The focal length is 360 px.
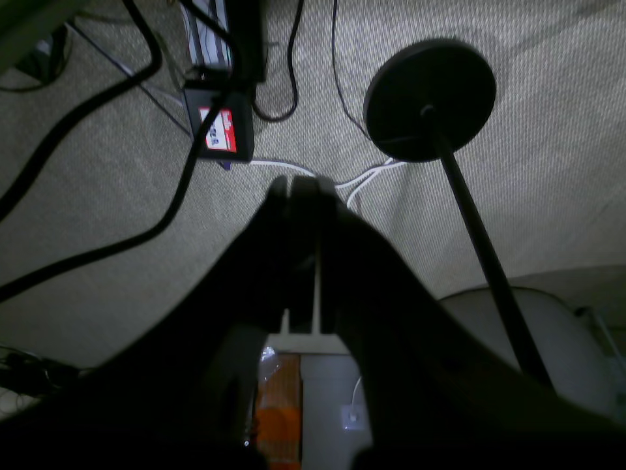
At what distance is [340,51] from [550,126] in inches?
16.66

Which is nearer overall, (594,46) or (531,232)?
(594,46)

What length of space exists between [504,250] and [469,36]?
0.605 m

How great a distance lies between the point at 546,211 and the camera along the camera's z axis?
84.9 cm

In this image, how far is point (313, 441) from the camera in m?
1.298

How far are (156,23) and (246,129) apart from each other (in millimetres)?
201

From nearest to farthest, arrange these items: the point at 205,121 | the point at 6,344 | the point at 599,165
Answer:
1. the point at 205,121
2. the point at 599,165
3. the point at 6,344

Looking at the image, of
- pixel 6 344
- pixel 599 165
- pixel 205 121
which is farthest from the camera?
pixel 6 344

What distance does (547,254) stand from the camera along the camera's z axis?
0.975 metres

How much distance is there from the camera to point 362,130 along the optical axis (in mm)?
671

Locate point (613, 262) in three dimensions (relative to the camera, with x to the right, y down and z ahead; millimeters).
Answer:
(850, 79, 1015)

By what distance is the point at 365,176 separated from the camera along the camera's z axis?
29.79 inches

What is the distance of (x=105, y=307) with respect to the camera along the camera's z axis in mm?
1130

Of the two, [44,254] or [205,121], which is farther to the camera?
[44,254]

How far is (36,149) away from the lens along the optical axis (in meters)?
0.694

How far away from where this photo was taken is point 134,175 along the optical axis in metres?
0.747

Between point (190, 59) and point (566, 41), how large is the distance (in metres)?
0.590

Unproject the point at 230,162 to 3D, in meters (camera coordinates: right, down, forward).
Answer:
(-0.139, -0.122, 0.601)

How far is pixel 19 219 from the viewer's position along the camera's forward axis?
84.1 cm

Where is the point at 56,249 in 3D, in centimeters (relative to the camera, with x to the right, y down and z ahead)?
(-67.4, 3.7, 92.5)

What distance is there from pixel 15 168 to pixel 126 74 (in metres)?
0.360

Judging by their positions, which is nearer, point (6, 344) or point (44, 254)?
point (44, 254)

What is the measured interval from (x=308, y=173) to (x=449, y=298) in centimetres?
65.7
